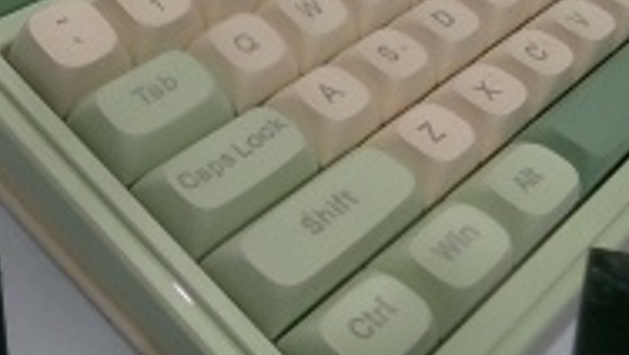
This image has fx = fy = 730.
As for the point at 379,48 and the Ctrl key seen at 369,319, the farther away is the point at 379,48.
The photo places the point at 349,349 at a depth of 11.4 centimeters.
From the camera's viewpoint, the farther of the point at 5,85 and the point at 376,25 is the point at 376,25.
